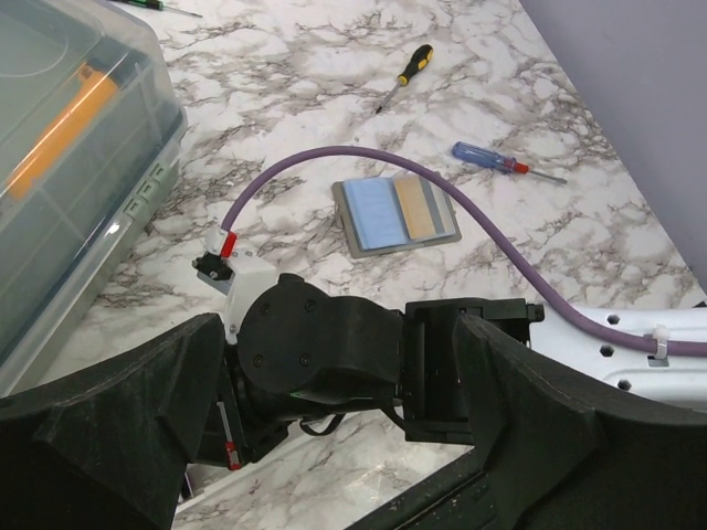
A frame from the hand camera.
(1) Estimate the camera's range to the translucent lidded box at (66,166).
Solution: About 0.291 m.
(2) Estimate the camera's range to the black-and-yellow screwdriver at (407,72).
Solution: About 0.643 m.
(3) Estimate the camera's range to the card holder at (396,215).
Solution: About 0.559 m.
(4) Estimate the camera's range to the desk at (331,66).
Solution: About 0.624 m.
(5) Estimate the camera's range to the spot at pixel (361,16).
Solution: About 0.677 m.
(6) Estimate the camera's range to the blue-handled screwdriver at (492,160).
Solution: About 0.632 m.
